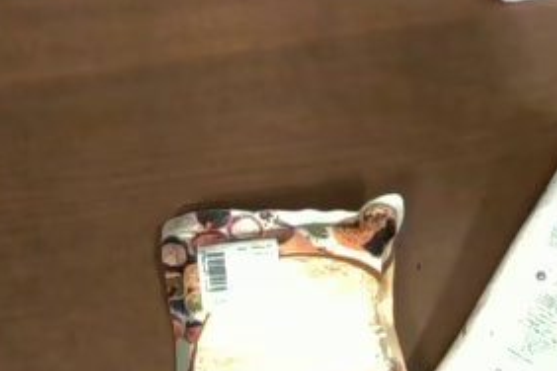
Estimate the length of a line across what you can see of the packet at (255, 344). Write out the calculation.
Real size: about 13.2 cm
Edges: (176, 351), (394, 332)
Size in the image = sqrt((394 - 176)^2 + (351 - 332)^2) = 219 px
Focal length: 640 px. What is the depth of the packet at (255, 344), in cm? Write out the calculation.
Distance = focal length * real size / size in the image = 640 * 13.2 / 219 = 38.6 cm
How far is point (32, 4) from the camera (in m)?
0.450
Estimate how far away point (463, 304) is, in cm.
41.4
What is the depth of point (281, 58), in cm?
45.2
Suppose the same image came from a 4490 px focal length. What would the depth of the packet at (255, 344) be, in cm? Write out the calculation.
Distance = focal length * real size / size in the image = 4490 * 13.2 / 219 = 270.6 cm
